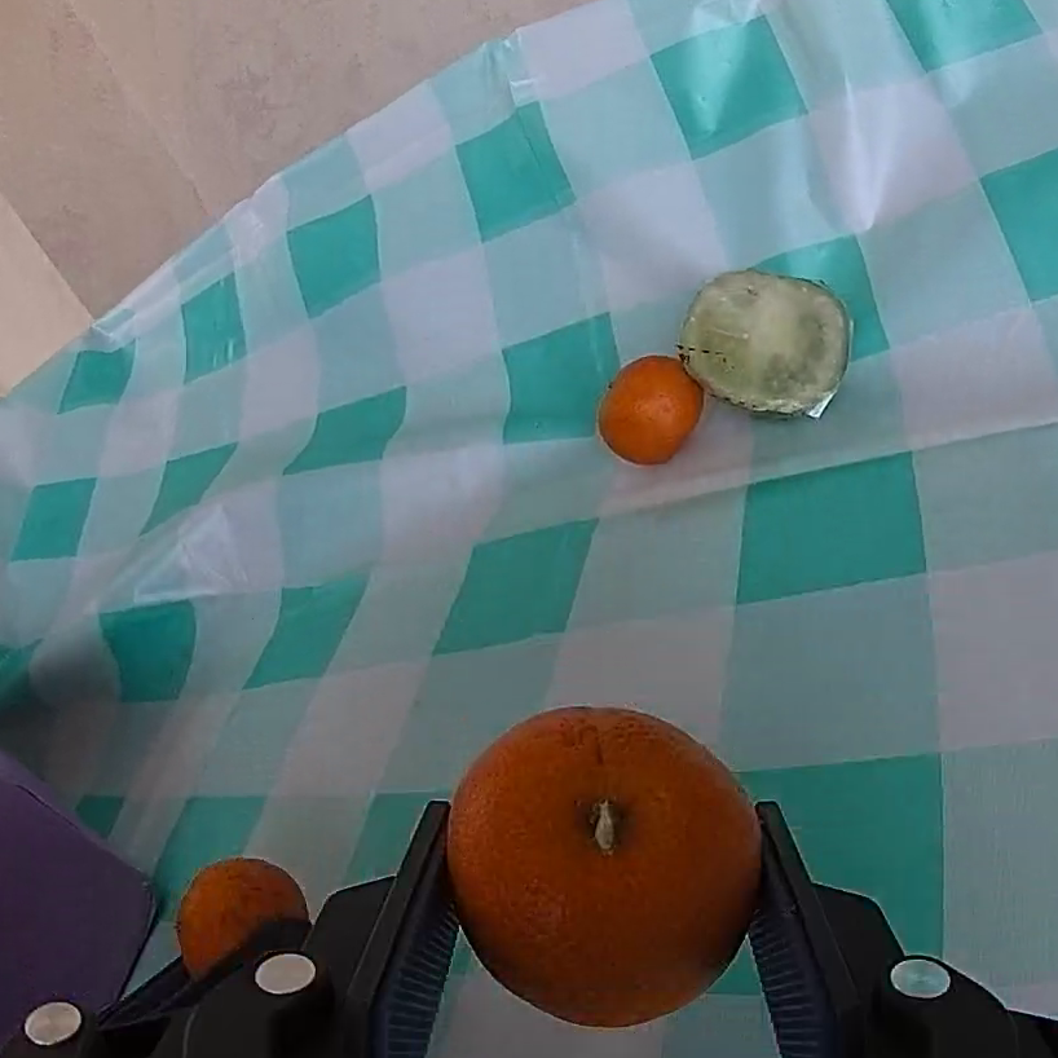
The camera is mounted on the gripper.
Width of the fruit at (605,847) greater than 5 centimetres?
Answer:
no
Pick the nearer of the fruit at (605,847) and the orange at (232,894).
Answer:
the fruit
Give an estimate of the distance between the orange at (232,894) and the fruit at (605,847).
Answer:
~12.8 centimetres
